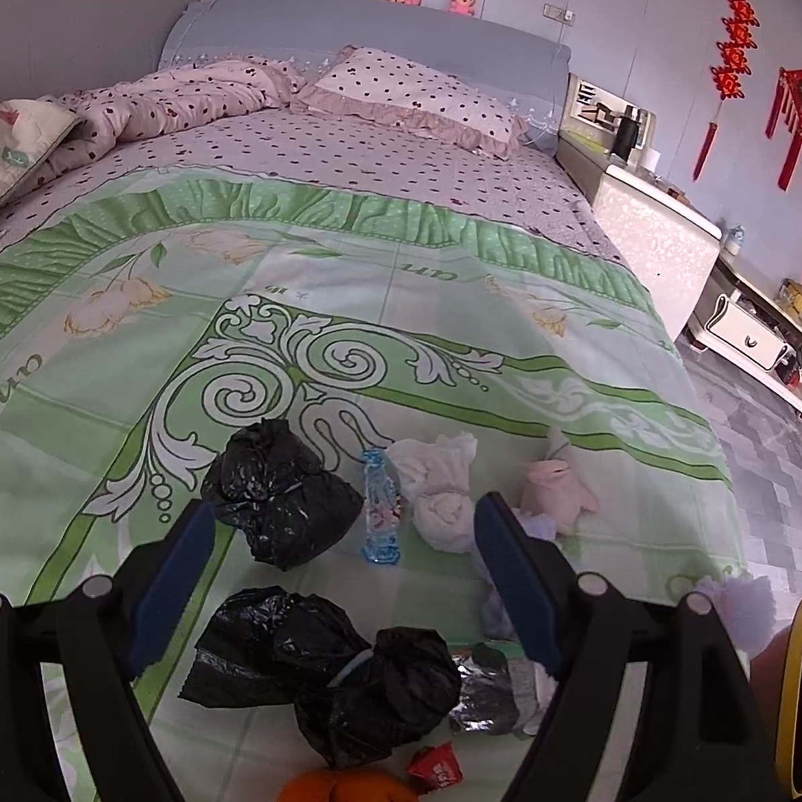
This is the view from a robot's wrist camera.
What's the minimum gripper opening that fits around the black plastic bag at (270, 488)? A rough figure will do. Spell it out.

three inches

Find the distance between the black plastic bag at (270, 488) and the camera. A rough figure will do. Spell it out.

eight inches

Is the green bedspread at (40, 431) or the white nightstand at (668, 243) the nearer one?

the green bedspread

